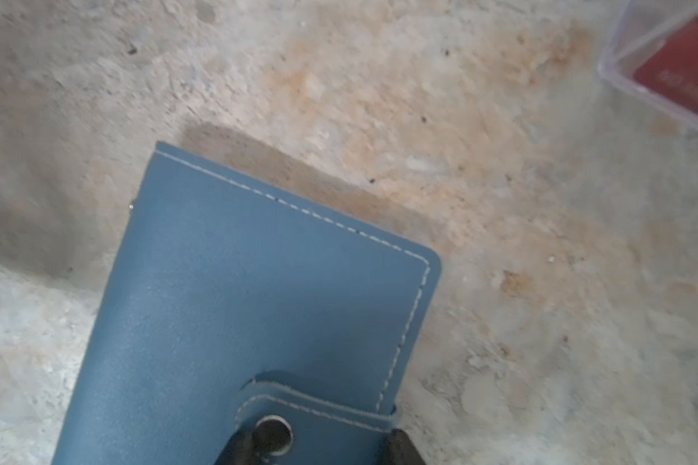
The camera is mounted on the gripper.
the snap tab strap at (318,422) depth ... 0.09 meters
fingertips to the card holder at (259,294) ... 0.04 meters
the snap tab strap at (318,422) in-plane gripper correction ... right by 0.00 meters, then up by 0.01 meters
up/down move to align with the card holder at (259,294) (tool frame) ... up by 0.03 meters
